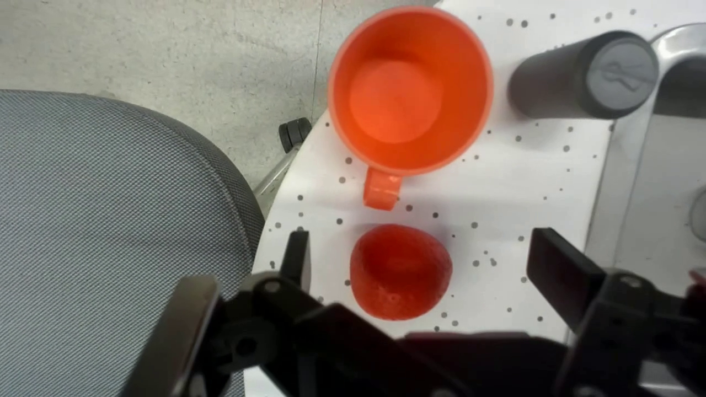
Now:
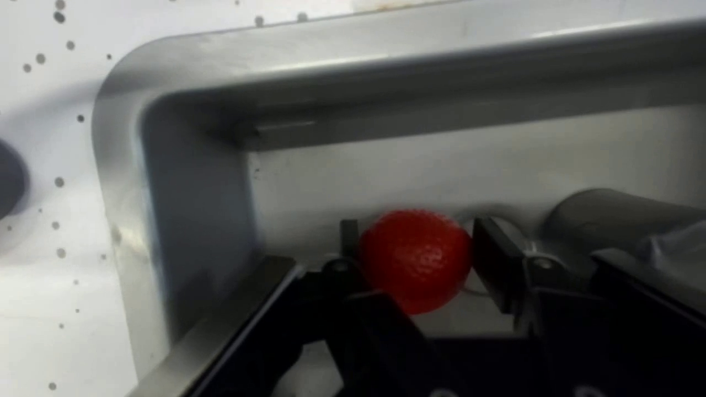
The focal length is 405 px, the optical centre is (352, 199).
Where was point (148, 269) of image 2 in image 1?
[632, 168]
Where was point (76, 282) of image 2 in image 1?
[568, 170]
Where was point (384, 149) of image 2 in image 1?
[691, 123]
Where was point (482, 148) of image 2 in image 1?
out of view
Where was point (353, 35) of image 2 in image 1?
out of view
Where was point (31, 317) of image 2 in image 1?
[525, 189]
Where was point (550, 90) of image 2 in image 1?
out of view
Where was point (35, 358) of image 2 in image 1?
[516, 218]
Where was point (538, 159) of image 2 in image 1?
out of view
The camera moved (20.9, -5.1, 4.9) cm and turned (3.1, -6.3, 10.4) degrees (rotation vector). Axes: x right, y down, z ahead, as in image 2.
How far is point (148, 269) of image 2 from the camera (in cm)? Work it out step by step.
Same point in image 1: (632, 168)
Lens distortion: small
Corrected for the turn = (632, 168) rotated by (-3.1, 6.3, -10.4) degrees = (692, 130)
Parallax in x = 692 − 148 = 544 px
Pixels from centre = 692 − 352 = 340 px
Depth = (focal length × move right − pixels from centre × move ahead) ÷ parallax = (405 × 20.9 − 340 × 4.9) ÷ 544 = (8464.5 − 1666) ÷ 544 = 6798.5 ÷ 544 = 12.5 cm
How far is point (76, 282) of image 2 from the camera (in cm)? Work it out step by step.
Same point in image 1: (568, 170)
Lens distortion: small
Corrected for the turn = (568, 170) rotated by (-3.1, 6.3, -10.4) degrees = (620, 146)
Parallax in x = 620 − 76 = 544 px
Pixels from centre = 620 − 352 = 268 px
Depth = (focal length × move right − pixels from centre × move ahead) ÷ parallax = (405 × 20.9 − 268 × 4.9) ÷ 544 = (8464.5 − 1313.2) ÷ 544 = 7151.3 ÷ 544 = 13.1 cm
